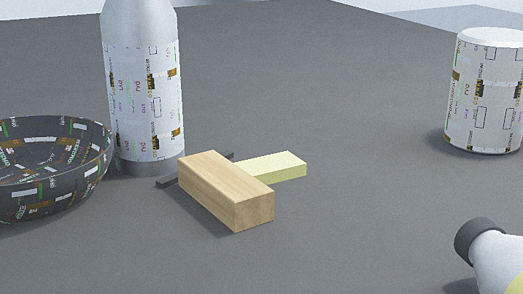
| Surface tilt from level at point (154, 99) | 90° |
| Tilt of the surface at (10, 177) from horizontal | 0° |
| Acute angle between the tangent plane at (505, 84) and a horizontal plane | 90° |
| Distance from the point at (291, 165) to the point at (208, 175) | 0.085 meters |
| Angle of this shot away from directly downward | 67° |
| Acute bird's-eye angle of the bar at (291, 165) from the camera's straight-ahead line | 61° |
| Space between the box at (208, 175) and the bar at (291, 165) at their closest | 0.004 meters |
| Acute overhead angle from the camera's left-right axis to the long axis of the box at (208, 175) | 57° |
